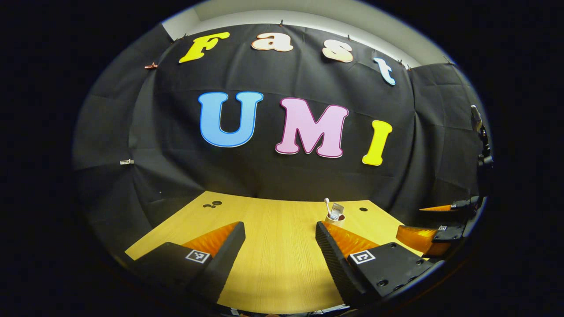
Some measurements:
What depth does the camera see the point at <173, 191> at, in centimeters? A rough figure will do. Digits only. 64
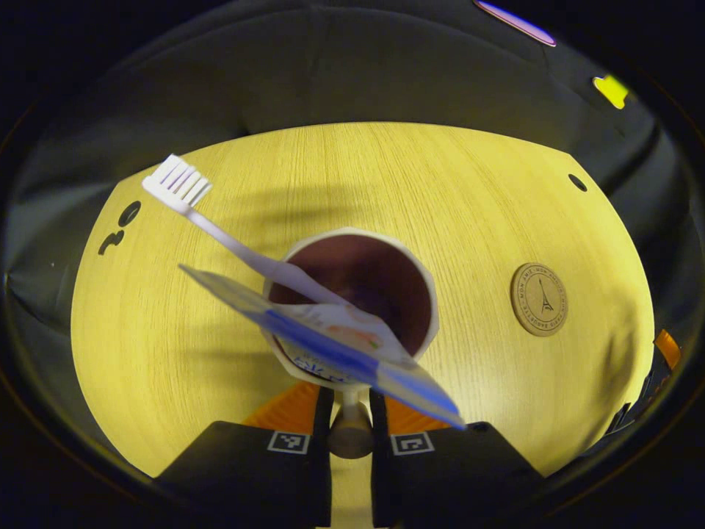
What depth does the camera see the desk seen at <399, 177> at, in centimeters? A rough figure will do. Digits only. 27
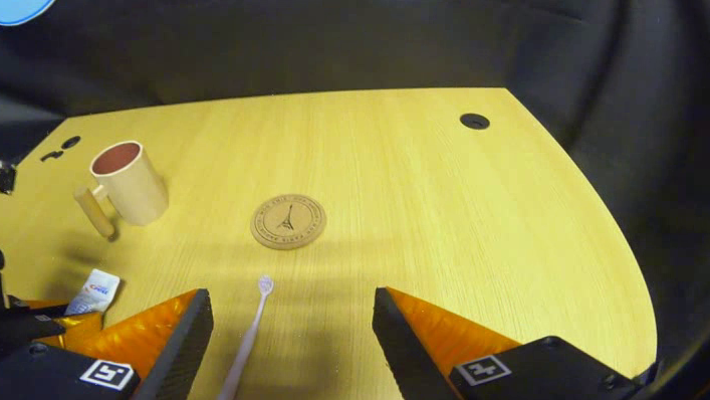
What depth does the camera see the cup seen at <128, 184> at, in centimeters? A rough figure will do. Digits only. 31
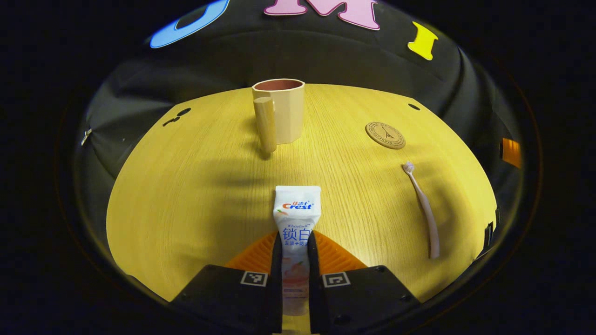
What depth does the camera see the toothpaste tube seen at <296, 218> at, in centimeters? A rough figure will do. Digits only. 13
